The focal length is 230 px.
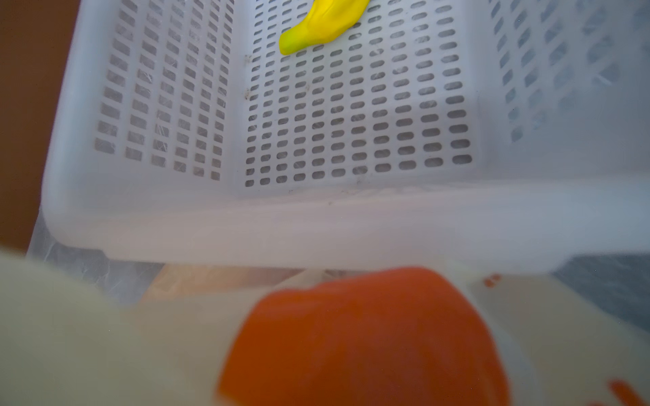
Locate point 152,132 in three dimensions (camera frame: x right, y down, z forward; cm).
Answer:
(-10.8, -4.0, 14.9)

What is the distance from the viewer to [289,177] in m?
0.182

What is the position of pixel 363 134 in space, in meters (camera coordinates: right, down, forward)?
(0.034, -0.042, 0.166)

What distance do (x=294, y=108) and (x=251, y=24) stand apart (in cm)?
10.9

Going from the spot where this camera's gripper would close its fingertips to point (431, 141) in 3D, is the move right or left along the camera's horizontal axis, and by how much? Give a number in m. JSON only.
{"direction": "right", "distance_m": 0.076}

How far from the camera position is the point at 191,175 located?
0.550ft

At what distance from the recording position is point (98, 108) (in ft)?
0.419

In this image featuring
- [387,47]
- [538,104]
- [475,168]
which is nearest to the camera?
[538,104]

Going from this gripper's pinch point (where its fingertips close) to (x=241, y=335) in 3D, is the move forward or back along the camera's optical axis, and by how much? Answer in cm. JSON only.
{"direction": "back", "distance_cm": 2.5}

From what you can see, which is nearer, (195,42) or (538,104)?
(538,104)

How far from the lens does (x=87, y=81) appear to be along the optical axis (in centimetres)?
12.7

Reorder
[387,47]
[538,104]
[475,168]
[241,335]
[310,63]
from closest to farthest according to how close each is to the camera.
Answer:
[241,335] < [538,104] < [475,168] < [387,47] < [310,63]

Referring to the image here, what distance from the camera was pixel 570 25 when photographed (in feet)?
0.309

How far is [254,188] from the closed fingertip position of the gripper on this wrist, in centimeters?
12.4

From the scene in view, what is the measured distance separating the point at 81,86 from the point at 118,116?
20 mm

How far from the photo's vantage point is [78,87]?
126 mm

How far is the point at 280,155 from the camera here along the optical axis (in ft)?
0.618

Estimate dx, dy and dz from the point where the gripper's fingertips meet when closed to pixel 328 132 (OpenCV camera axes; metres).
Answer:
(0.009, -0.097, 0.082)

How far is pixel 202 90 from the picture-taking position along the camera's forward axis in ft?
0.594

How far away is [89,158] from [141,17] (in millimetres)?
95

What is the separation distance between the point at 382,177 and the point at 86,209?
16.8 cm

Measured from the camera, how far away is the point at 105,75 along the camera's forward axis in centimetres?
13.1

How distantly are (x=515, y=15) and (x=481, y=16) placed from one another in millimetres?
27

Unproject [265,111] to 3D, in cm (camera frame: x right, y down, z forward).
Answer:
(-4.6, -7.1, 20.2)

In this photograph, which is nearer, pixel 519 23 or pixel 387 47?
pixel 519 23

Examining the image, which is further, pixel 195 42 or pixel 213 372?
pixel 195 42

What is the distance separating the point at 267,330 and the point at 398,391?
4.0 centimetres
